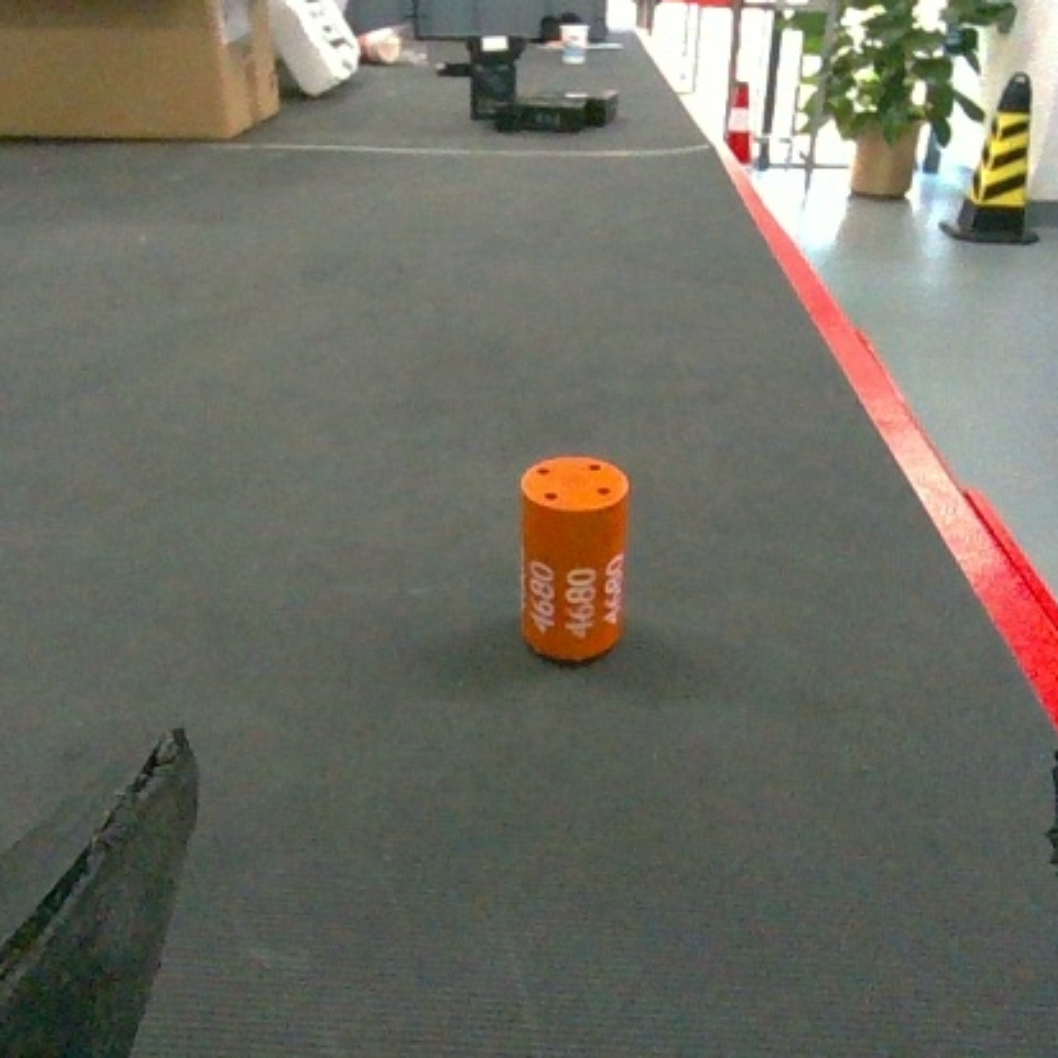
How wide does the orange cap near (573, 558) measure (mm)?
42
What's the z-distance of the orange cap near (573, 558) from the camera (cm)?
41.5
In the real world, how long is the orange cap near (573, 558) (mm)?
88
